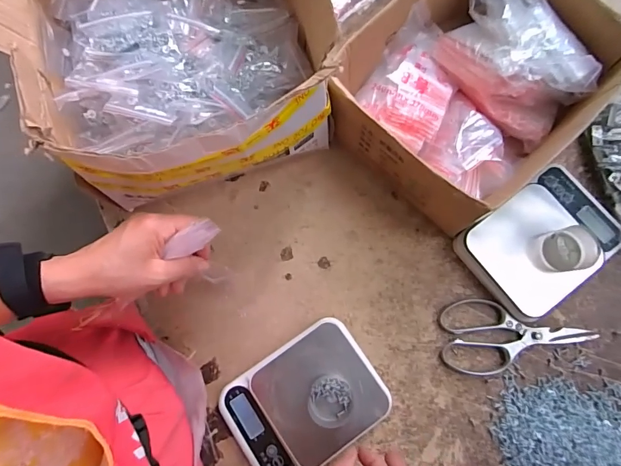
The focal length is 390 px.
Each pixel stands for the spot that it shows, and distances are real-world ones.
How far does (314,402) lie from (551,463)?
0.983 ft

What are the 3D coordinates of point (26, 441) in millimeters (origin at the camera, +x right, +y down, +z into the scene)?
(-175, 128, 241)

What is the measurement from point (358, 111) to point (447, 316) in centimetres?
29.7

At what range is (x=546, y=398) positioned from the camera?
510 mm

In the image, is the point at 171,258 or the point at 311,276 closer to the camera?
the point at 171,258

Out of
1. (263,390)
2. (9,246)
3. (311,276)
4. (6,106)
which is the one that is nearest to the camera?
(9,246)

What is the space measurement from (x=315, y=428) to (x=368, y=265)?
22.0 centimetres

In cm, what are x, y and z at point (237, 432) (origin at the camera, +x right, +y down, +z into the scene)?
(-9.3, 25.6, 50.2)

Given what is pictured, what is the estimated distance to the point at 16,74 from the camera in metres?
0.37

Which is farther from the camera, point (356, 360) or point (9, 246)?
point (356, 360)

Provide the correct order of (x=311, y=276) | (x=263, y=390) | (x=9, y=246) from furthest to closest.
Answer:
(x=311, y=276) > (x=263, y=390) > (x=9, y=246)

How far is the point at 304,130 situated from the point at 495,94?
0.27 m

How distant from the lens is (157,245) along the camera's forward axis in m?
0.38

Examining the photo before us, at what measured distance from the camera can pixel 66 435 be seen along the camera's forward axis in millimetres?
270

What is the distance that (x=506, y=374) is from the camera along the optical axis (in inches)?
20.47

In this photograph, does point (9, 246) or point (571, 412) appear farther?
point (571, 412)

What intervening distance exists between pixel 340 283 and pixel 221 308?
17.0 centimetres

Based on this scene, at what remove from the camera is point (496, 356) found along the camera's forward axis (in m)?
0.52

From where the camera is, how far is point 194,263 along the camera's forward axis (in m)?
0.41

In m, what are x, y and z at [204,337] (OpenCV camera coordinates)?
(-0.146, 0.144, 0.540)

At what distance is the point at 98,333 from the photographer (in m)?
0.46

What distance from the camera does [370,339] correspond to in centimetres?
53.1

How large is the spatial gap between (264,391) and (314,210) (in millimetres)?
254
